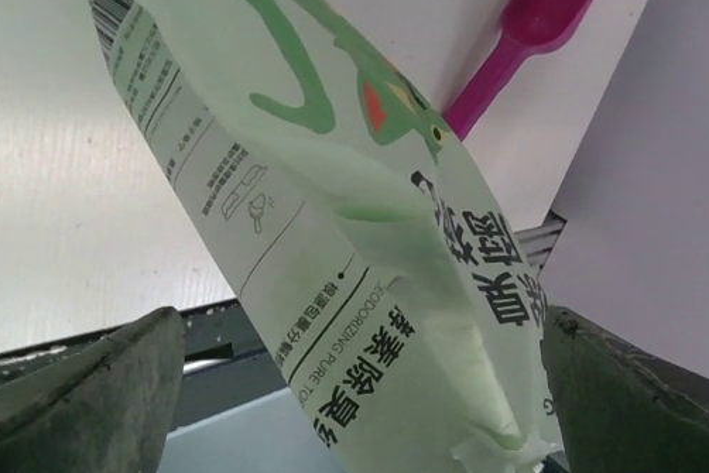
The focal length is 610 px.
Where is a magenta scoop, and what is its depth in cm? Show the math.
Pixel: (550, 2)
Opposite edges: (506, 7), (560, 45)
Size in the image = √((560 − 506)² + (45 − 7)²) = 66 px
Real size ≈ 5.7 cm
Distance from the camera = focal length × real size / size in the image = 610 × 5.7 / 66 = 52.7 cm
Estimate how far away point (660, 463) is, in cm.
8.8
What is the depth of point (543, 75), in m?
0.62
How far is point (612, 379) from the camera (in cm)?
10.5
